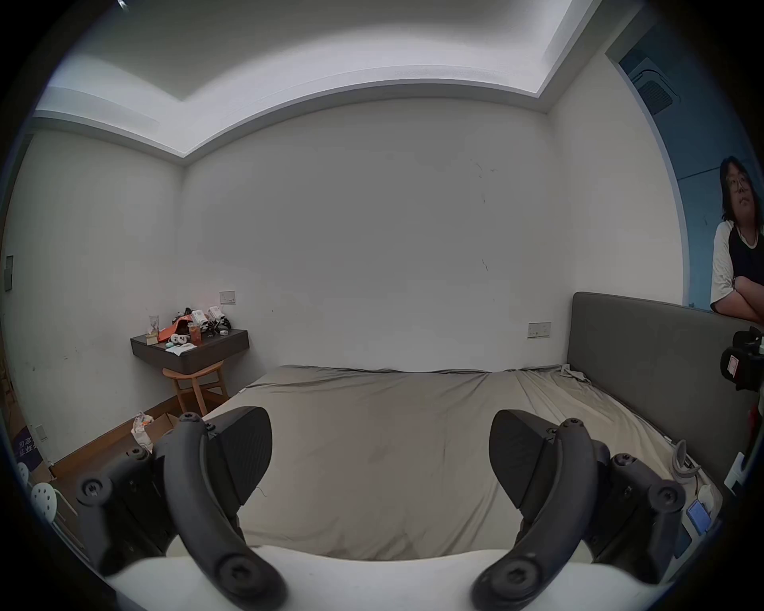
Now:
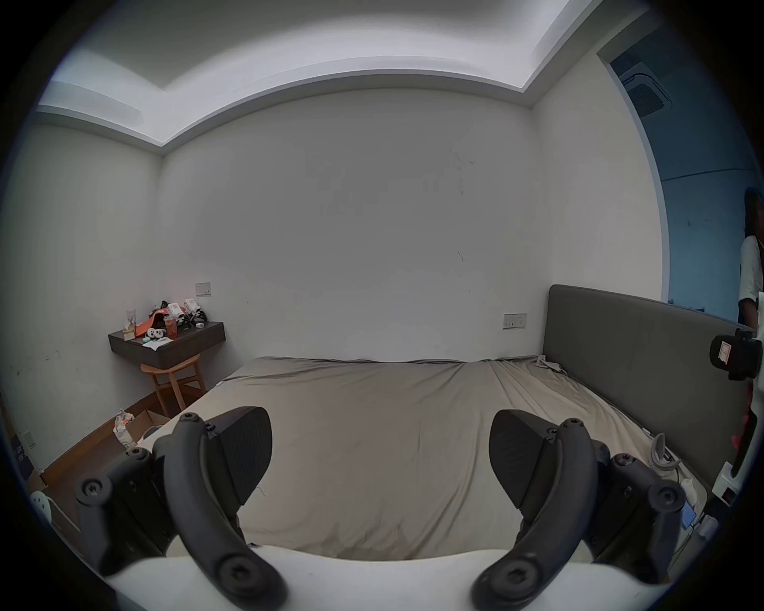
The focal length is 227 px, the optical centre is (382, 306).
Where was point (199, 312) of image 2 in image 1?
[224, 319]
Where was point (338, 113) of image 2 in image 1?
[358, 124]
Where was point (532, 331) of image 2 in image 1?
[557, 339]
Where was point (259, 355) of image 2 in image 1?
[282, 363]
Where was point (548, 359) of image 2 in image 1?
[572, 368]
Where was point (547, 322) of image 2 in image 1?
[570, 331]
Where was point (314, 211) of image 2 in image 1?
[339, 222]
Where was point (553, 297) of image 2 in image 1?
[576, 305]
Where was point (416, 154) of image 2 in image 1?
[437, 164]
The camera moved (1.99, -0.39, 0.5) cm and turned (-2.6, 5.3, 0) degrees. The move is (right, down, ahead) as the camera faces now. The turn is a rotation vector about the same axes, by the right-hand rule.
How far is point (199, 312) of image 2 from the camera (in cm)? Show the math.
Match in image 1: (224, 319)
Lens distortion: too large to triangulate
Depth ≈ 131.0 cm
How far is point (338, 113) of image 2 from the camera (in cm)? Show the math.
Match in image 1: (358, 124)
Lens distortion: too large to triangulate
Depth ≈ 110.0 cm
